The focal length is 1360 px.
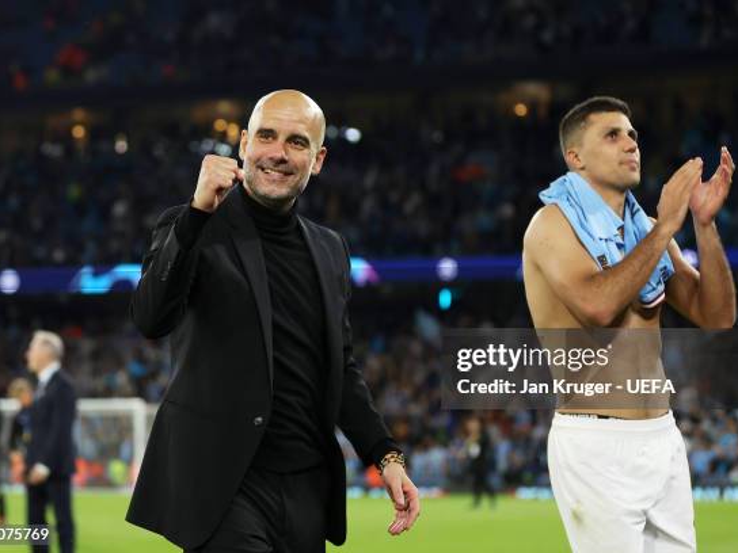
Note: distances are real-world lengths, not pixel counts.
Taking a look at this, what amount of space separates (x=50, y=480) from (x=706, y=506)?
9404 millimetres

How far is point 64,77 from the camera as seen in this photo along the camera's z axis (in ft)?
105

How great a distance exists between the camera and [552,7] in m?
28.1

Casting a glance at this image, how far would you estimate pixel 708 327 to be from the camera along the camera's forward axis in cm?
475

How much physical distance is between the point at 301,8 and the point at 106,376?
936 centimetres

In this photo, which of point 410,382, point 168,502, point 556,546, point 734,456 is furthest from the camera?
point 410,382

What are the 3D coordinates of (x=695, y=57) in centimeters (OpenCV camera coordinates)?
(620, -416, 2589)

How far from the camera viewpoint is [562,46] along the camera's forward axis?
1063 inches

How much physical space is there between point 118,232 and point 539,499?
1314 cm

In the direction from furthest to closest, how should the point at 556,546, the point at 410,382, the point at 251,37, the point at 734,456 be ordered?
the point at 251,37
the point at 410,382
the point at 734,456
the point at 556,546

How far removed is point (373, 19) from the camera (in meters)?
30.2

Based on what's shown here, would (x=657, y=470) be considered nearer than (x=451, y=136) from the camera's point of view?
Yes

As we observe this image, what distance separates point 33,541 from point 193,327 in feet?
19.6

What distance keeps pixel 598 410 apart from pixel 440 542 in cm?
935

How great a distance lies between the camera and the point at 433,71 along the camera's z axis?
27.9 metres

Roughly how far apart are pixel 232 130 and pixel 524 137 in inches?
287

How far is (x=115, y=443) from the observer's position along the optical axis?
898 inches

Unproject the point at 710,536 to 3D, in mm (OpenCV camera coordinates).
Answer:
(3382, 2575, 13515)

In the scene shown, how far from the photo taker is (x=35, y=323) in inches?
1216

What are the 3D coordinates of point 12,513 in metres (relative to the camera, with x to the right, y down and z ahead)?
(-4.82, 3.20, 18.43)

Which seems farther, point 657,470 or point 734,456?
point 734,456

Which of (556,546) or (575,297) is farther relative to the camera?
(556,546)

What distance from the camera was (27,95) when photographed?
31828 mm
